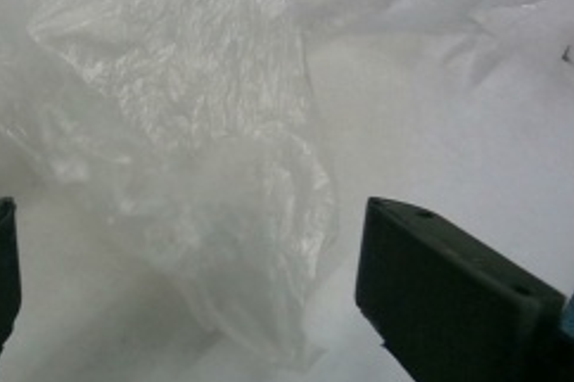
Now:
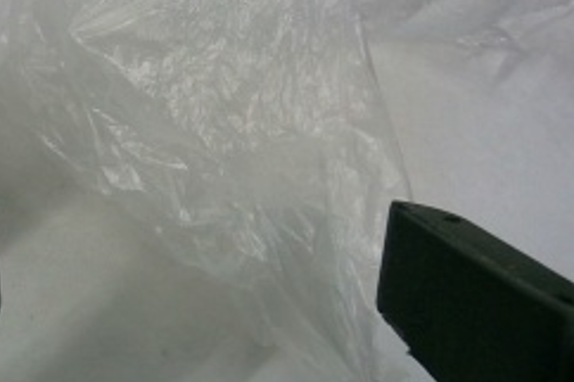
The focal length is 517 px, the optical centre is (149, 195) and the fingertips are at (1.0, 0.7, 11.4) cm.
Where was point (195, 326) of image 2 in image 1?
[150, 315]
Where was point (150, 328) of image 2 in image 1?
[109, 317]
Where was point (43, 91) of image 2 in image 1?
[12, 88]
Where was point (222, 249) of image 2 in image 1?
[166, 241]
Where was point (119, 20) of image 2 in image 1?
[76, 20]
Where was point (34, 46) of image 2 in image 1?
out of view
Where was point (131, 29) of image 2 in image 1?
[87, 30]
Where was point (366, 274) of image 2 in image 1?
[294, 265]
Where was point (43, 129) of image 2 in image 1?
[7, 123]
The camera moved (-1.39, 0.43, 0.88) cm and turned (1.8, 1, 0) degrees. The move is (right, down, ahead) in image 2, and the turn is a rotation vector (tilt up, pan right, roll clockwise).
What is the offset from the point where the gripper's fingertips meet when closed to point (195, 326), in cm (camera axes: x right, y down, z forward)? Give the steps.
Same point in image 1: (150, 315)
Lens distortion: small
With the camera's turn undone = (150, 315) rotated by (-1.8, -1, 0) degrees = (141, 332)
Disparity in x = 141 - 195 = -54 px
Pixels from centre = 141 - 149 = -8 px
Depth = (focal length × move right - pixels from centre × move ahead) / disparity = (517 × (-1.39) - (-8) × 0.88) / (-54) = (-718.63 - (-7.04)) / (-54) = -711.59 / (-54) = 13.2 cm
Right of the camera = (x - centre x) × depth / focal length = (195 - 149) × 13.2 / 517 = 1.2 cm
Down from the camera = (y - centre y) × depth / focal length = (326 - 195) × 13.2 / 517 = 3.3 cm
From the fingertips = (right, down, depth) - fingertips = (1.2, 3.3, 13.2) - (1.0, 0.7, 11.4) = (0.2, 2.6, 1.8) cm
Between the fingers? no
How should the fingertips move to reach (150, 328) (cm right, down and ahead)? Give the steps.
Same point in image 1: (109, 317)
Lens distortion: small
With the camera's turn undone = (109, 317) rotated by (-1.8, -1, 0) degrees = (100, 334)
Disparity in x = 100 - 150 = -50 px
Pixels from centre = 100 - 149 = -49 px
Depth = (focal length × move right - pixels from centre × move ahead) / disparity = (517 × (-1.39) - (-49) × 0.88) / (-50) = (-718.63 - (-43.12)) / (-50) = -675.51 / (-50) = 13.5 cm
Right of the camera = (x - centre x) × depth / focal length = (150 - 149) × 13.5 / 517 = 0.0 cm
Down from the camera = (y - centre y) × depth / focal length = (328 - 195) × 13.5 / 517 = 3.5 cm
From the fingertips = (right, down, depth) - fingertips = (0.0, 3.5, 13.5) - (1.0, 0.7, 11.4) = (-1.0, 2.8, 2.1) cm
Between the fingers? no
